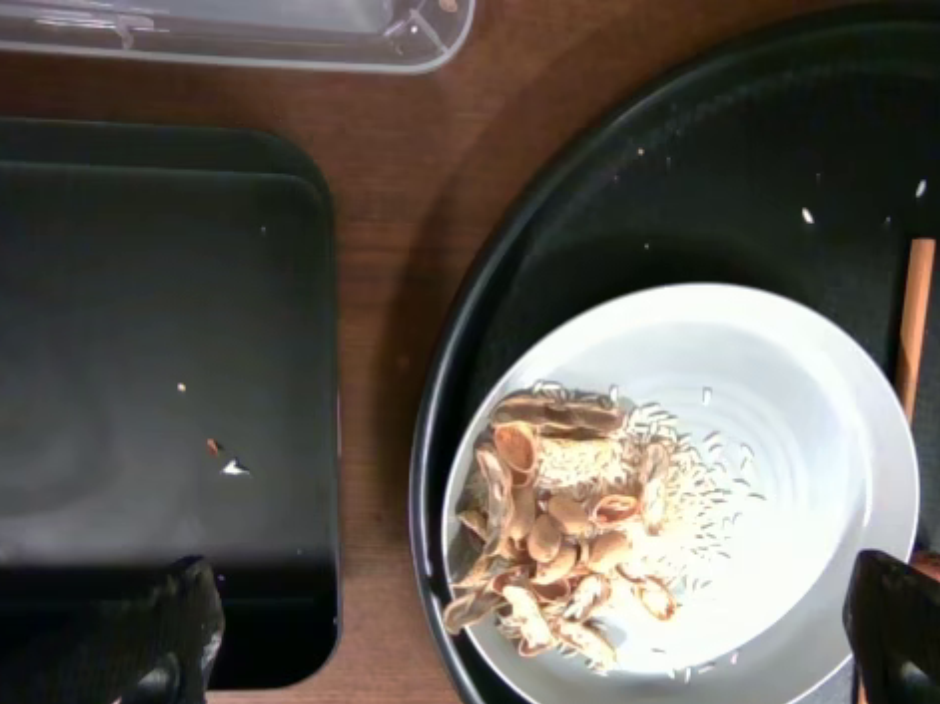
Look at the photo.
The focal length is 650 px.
You're trying to reach the chopstick near (925, 246). Move left or right? right
Distance from the jaw tips to the chopstick near (925, 246) along the approach axis? about 0.18 metres
